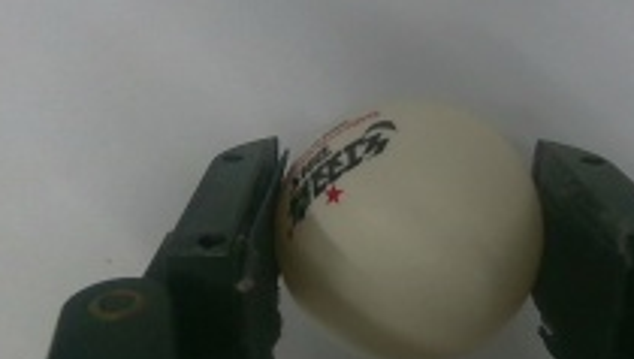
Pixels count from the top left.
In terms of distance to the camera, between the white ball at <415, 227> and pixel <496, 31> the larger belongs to pixel <496, 31>.
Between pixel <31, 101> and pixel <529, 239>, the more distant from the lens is pixel <31, 101>.
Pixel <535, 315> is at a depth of 0.13 m.
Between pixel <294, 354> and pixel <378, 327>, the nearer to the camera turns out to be pixel <378, 327>.
